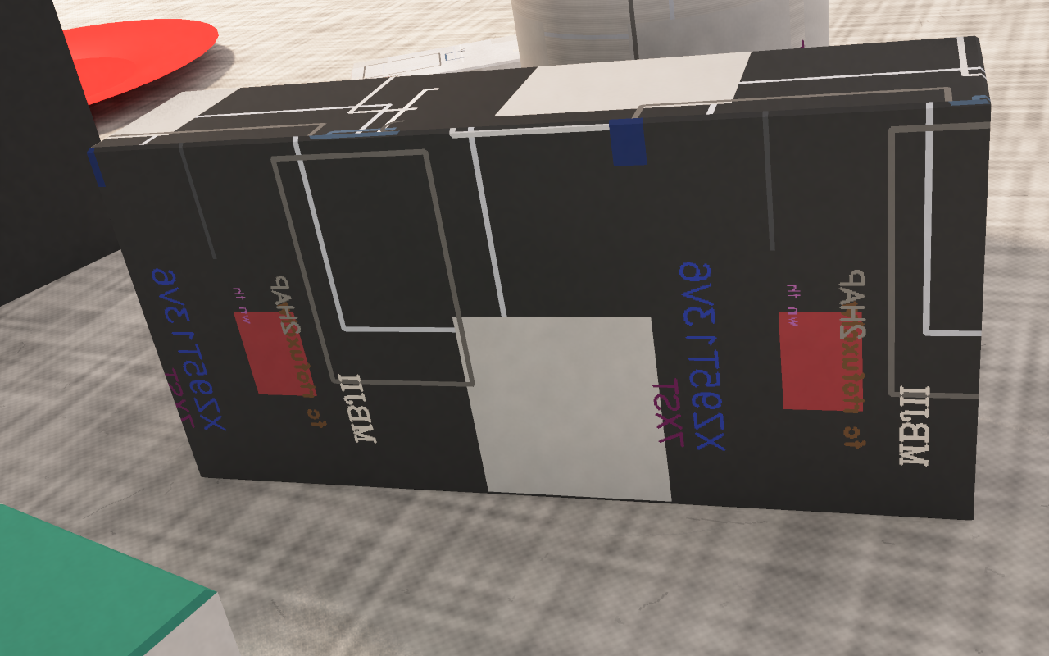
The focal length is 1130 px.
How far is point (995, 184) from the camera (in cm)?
36.8
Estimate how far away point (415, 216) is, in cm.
23.0
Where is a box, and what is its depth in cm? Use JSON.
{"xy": [578, 277], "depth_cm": 22.6}
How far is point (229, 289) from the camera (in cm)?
25.3
